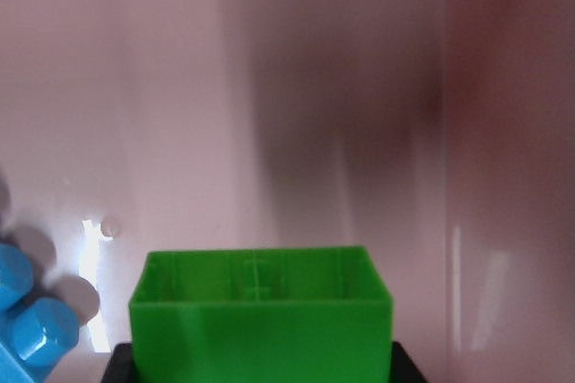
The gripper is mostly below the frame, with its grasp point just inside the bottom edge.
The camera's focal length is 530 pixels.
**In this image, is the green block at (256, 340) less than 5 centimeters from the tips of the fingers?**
yes

